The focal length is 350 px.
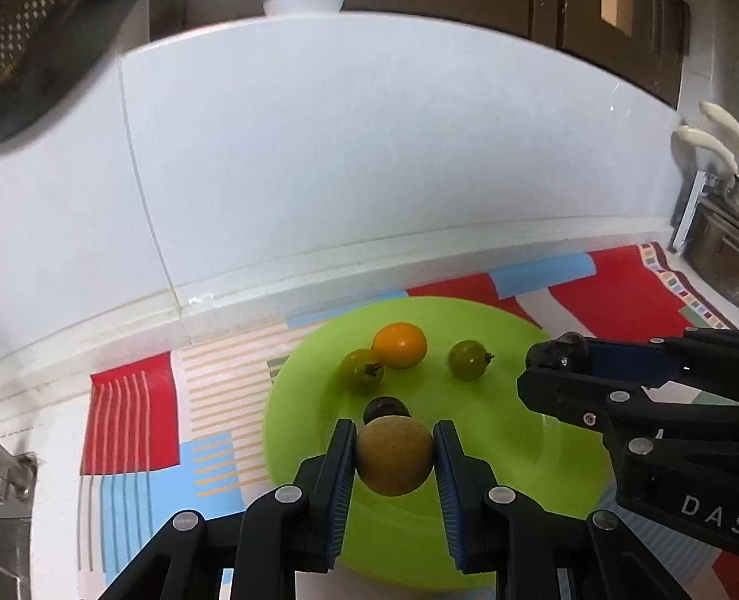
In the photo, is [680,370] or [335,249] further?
[335,249]

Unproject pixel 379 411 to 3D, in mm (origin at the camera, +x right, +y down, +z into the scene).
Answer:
(5, 62, 187)

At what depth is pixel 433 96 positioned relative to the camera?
22.8 centimetres

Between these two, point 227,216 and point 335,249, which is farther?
point 335,249

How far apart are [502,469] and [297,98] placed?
0.268 m

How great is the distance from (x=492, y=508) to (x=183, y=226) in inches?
9.81

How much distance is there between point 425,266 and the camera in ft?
0.982

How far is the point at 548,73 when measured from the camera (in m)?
0.235

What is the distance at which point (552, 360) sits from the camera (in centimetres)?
12.4

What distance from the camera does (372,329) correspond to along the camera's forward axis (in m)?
0.259

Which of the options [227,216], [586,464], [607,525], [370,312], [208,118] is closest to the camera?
[607,525]

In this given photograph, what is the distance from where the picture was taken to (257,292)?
0.867 ft

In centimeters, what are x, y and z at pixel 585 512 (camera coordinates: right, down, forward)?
(11.5, 11.1, 13.2)

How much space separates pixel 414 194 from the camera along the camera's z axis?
27.5 centimetres

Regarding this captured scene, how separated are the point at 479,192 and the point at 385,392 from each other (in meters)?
0.195

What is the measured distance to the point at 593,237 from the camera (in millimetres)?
357

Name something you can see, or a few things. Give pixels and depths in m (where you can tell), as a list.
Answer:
- orange tomato (398, 343): 0.232 m
- small dark fruit (386, 408)
- metal pot (736, 264)
- lime-green plate (510, 467): 0.175 m
- colourful mat (133, 411): 0.211 m
- tan round fruit (395, 455): 0.097 m

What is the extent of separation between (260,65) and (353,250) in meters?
0.165
